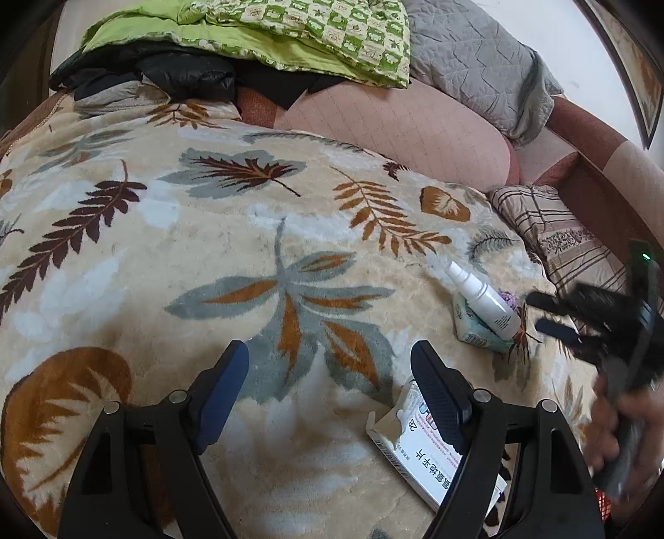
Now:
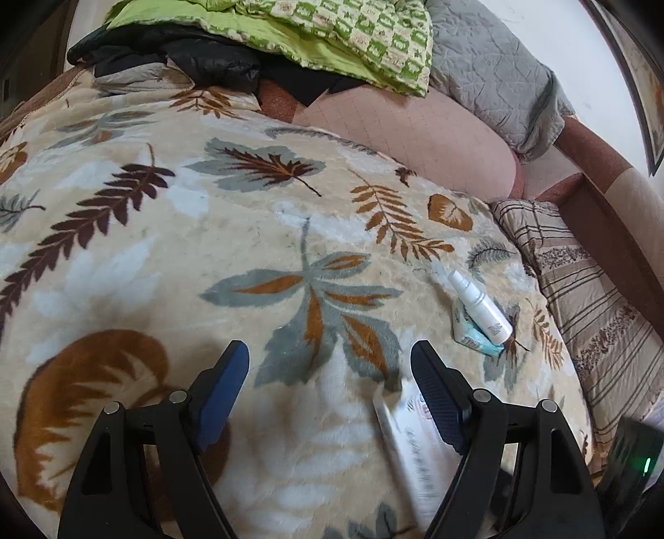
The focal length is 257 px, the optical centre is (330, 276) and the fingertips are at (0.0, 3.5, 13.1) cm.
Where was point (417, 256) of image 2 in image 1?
[410, 250]
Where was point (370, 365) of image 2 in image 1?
[357, 376]
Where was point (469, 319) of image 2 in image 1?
[472, 314]
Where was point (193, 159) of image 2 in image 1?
[167, 171]
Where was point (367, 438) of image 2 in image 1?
[356, 459]
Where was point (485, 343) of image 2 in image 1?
[492, 340]
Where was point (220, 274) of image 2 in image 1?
[187, 285]
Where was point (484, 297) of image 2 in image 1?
[487, 289]
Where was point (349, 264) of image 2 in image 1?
[331, 264]
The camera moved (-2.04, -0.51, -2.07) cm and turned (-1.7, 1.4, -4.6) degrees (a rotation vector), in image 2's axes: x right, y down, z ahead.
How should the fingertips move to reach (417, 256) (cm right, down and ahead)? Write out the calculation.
In image 1: (410, 250)
Lens distortion: too large to triangulate
Estimated depth ≈ 28.9 cm
Right of the camera ≈ 10.2 cm
Down from the camera ≈ -2.4 cm
Offset = (right, down, depth) - fingertips = (10.2, -2.4, 28.9) - (0.0, 3.5, 13.1) = (10.2, -5.9, 15.8) cm
Would closing now pinch that exact spot? no
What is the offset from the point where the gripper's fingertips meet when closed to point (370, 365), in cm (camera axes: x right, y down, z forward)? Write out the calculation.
In image 1: (357, 376)
Lens distortion: small
Without the rotation = (357, 376) rotated by (1.7, -1.4, 4.6) degrees = (343, 369)
Parallax in x = 343 - 370 = -27 px
Pixels from centre = 343 - 330 = 13 px
Depth = (focal length × move right - pixels from centre × move ahead) / parallax = (257 × (-2.04) - 13 × (-2.07)) / (-27) = (-524.28 - (-26.91)) / (-27) = -497.37 / (-27) = 18.4 cm
Right of the camera ≈ 3.0 cm
Down from the camera ≈ 6.8 cm
Offset = (right, down, depth) - fingertips = (3.0, 6.8, 18.4) - (0.0, 3.5, 13.1) = (3.0, 3.3, 5.3) cm
Would closing now pinch that exact spot? no
